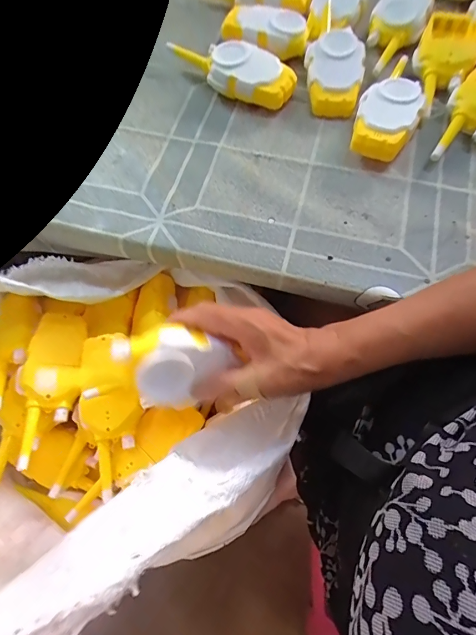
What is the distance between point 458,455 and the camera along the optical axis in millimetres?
187

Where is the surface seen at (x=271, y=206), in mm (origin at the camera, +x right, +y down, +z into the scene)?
(34, -114, 375)

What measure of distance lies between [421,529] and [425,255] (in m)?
0.262

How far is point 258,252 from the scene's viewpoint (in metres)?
0.359

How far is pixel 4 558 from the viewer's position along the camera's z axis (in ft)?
1.108

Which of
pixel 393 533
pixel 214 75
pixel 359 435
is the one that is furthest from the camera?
pixel 214 75

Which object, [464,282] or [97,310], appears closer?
[464,282]

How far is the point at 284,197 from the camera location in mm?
376

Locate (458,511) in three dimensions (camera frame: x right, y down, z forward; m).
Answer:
(0.097, 0.085, 0.162)

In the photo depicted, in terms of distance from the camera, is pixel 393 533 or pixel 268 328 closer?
pixel 393 533

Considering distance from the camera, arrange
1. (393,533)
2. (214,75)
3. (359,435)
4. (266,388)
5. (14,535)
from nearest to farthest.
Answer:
(393,533), (266,388), (359,435), (14,535), (214,75)

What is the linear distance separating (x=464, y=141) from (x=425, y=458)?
35.1cm

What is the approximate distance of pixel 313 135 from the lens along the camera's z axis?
1.334 feet

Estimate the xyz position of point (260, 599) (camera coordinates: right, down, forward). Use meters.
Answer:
(0.050, 0.633, 0.823)

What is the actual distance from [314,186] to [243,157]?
0.084 m

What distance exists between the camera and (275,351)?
27.8cm

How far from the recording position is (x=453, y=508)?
16.4 cm

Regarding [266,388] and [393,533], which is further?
[266,388]

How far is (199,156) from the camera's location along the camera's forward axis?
398 mm

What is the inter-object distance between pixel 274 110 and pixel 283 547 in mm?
898

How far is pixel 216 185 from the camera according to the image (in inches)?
15.20

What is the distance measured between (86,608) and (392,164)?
0.439 meters

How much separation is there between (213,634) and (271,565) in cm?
17.9
